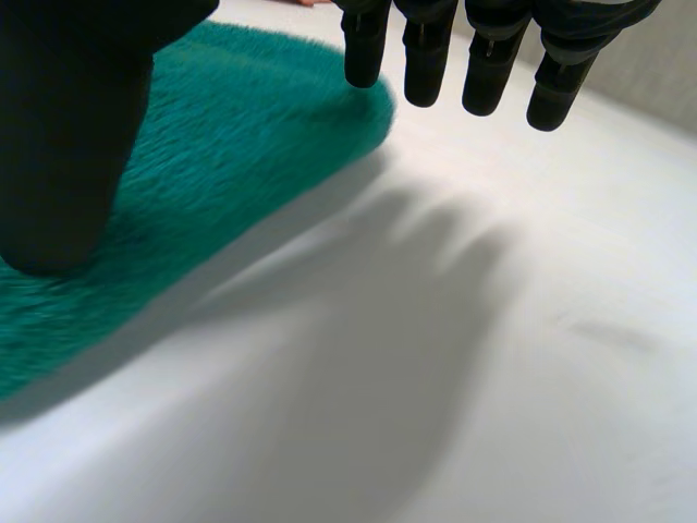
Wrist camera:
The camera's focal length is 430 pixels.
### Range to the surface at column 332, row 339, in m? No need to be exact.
Approx. 0.14 meters.

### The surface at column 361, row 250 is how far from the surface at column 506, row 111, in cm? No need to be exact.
Approx. 28 centimeters.

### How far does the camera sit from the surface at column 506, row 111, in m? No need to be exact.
Approx. 0.38 meters.

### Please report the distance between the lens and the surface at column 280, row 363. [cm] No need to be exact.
Approx. 13 centimeters.

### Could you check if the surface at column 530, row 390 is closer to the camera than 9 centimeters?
No.

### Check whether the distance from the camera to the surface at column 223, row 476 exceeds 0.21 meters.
No.

